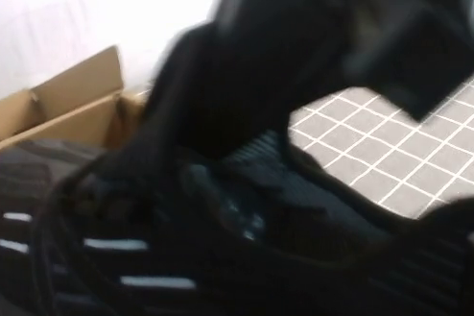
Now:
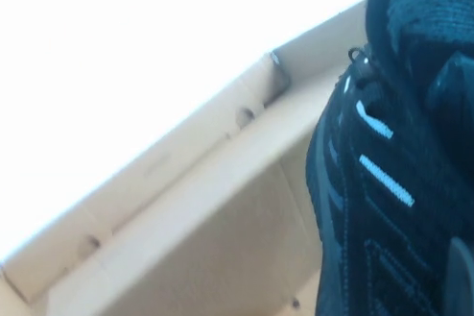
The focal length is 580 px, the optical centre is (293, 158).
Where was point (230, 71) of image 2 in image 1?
out of view
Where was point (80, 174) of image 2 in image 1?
out of view
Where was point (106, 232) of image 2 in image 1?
out of view
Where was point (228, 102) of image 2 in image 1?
out of view
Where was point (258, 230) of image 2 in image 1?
out of view
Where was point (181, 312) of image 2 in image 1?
out of view
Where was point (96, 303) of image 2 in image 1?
out of view
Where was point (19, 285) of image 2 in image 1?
out of view
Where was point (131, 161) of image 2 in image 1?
out of view
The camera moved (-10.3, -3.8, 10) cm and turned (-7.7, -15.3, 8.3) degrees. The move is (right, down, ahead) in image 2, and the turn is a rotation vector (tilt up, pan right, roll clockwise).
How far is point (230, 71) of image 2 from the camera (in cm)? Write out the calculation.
Match in image 1: out of view, so can't triangulate
Depth ≈ 56.7 cm
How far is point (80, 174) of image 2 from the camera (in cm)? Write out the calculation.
Match in image 1: out of view, so can't triangulate
Depth ≈ 50.5 cm
